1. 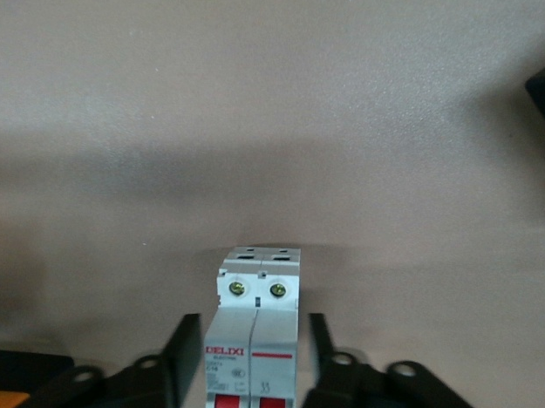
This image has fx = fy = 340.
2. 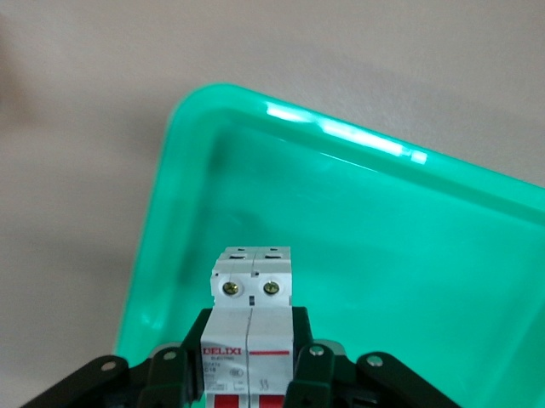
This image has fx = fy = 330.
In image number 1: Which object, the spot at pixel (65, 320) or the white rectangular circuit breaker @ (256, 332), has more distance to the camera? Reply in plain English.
The spot at pixel (65, 320) sits farther back.
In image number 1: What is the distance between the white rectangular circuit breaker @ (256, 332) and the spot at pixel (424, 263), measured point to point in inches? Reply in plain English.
Estimated: 3.9 inches.
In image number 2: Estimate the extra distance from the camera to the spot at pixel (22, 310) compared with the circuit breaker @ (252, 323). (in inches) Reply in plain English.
5.5 inches farther.
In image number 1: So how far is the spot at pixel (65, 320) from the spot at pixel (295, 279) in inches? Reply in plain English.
The distance is about 6.2 inches.
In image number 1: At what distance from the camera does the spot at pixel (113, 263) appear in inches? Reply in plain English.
7.7 inches.
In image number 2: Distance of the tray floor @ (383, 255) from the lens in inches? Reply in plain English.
Around 9.9 inches.
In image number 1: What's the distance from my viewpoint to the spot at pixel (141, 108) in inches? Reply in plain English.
Estimated at 6.9 inches.
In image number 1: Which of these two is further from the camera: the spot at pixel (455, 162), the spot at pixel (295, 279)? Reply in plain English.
The spot at pixel (455, 162) is the farther one.
